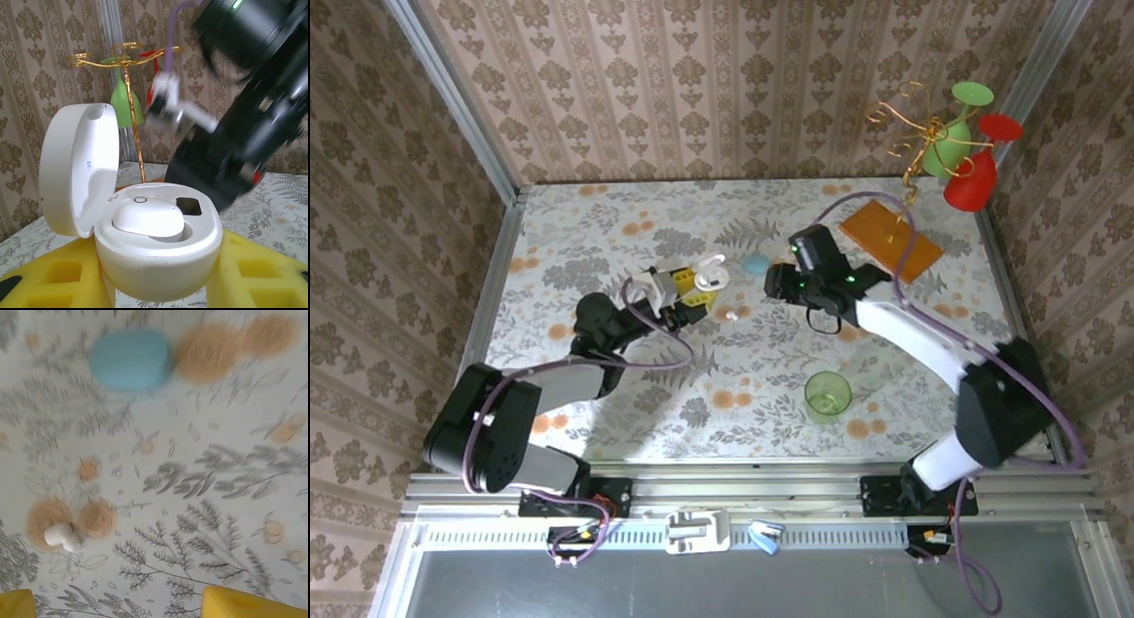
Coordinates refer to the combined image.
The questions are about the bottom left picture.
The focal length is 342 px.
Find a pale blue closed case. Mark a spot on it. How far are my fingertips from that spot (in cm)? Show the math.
Where the fingertips would meet: at (118, 605), depth ≈ 9.3 cm
Pale blue closed case: at (130, 361), depth ≈ 23.3 cm
Ahead = object depth − fingertip depth = 23.3 − 9.3 = 14.0 cm
Right of the fingertips ≈ 1.0 cm
Down from the fingertips ≈ -11.4 cm
Straight-line distance = √(ahead² + right² + down²) = √(14.0² + 1.0² + (-11.4)²) = 18.1 cm
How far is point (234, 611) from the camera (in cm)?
7.4
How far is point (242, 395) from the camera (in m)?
0.227
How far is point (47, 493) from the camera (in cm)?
27.4
